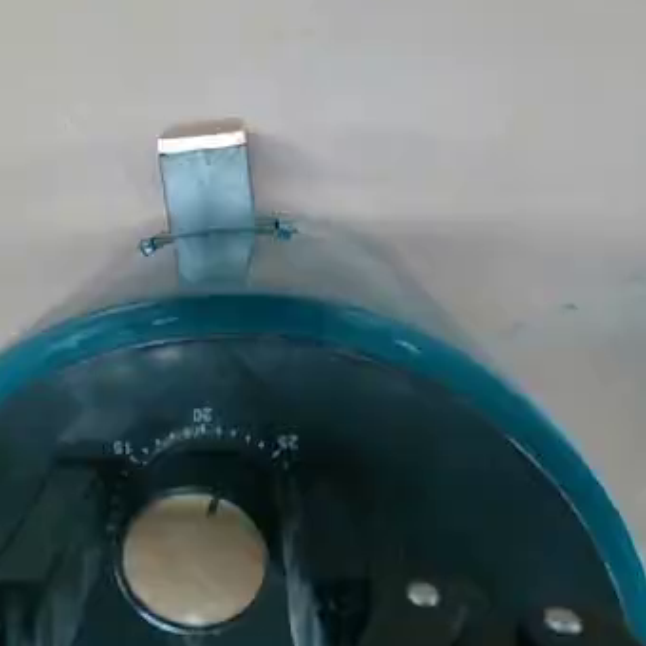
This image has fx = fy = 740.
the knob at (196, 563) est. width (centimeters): 3.0
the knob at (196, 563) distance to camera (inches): 5.9
